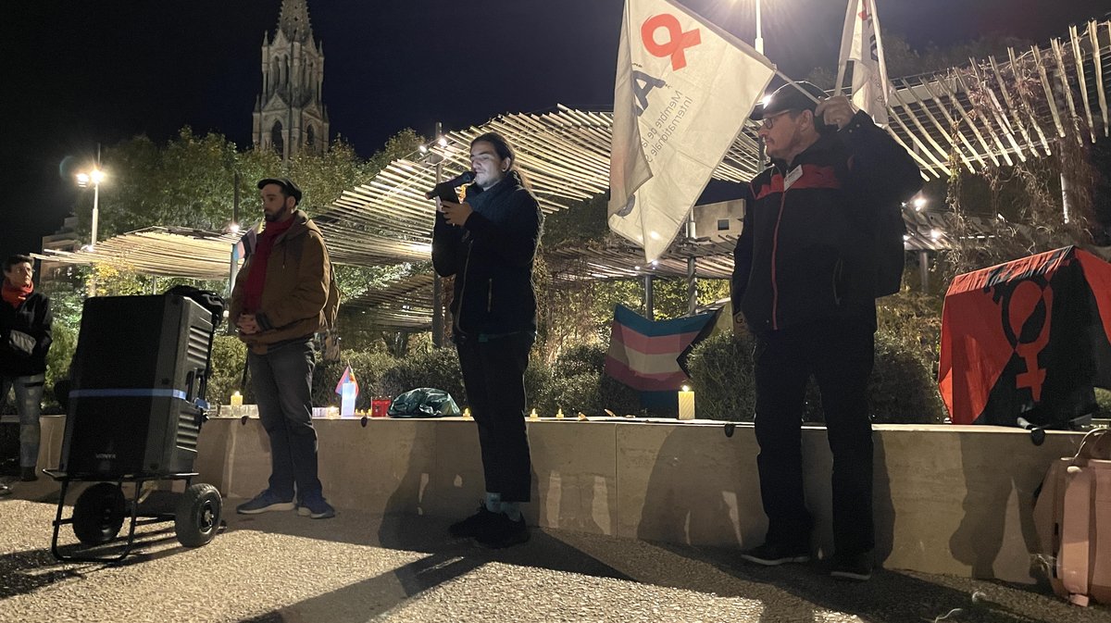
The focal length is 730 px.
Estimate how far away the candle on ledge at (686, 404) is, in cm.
369.9
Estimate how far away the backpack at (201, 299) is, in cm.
346.5
